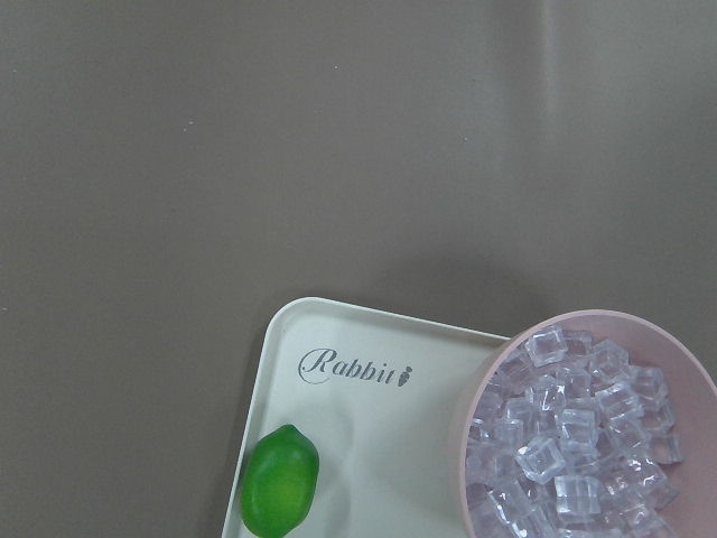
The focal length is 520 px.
(1) At what distance from the camera does point <22, 409> appear? Reply in plain English.
Solution: The range from the camera to point <22, 409> is 35 cm.
(2) Please report the distance between the lens and point <331, 291>. Reply in plain English.
Solution: Point <331, 291> appears at a camera distance of 40 cm.
(3) Range to point <601, 346>? Reply in plain English.
Solution: By my estimate, point <601, 346> is 38 cm from the camera.
(4) What is the range offset of point <634, 33> behind point <324, 311>? Reply in plain English.
Solution: From the camera, point <634, 33> is more distant than point <324, 311> by 11 cm.
(5) Where along the depth axis is point <40, 222>, counting from the camera? Reply in plain English.
Solution: Along the camera's viewing axis, point <40, 222> is 36 cm out.
(6) What is the distance between the camera and point <669, 504>? Reply in plain English.
Solution: Measured from the camera, point <669, 504> is 37 cm away.
